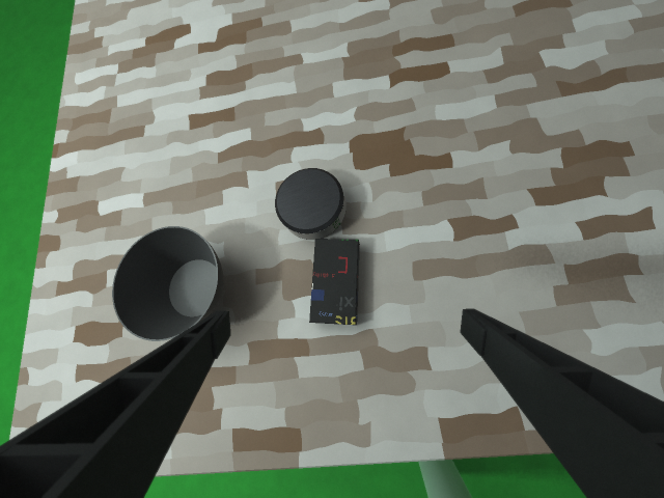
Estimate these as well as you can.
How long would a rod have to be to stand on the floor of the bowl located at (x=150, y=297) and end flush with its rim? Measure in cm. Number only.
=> 5.9
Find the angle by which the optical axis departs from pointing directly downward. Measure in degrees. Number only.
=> 17
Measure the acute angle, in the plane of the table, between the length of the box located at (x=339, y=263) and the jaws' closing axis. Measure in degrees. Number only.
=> 86
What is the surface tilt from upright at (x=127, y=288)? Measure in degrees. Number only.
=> 18
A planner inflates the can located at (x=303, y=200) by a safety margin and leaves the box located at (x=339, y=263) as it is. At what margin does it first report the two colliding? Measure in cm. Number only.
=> 0.4
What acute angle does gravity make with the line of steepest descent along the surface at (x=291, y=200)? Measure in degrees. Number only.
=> 90
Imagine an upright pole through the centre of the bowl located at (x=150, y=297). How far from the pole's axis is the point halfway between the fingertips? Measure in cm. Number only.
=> 22.4
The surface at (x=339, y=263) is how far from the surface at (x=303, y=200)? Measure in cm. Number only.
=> 8.6
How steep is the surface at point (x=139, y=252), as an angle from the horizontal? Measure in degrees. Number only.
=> 74
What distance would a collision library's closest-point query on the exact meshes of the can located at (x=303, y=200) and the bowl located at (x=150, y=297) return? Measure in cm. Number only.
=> 8.2
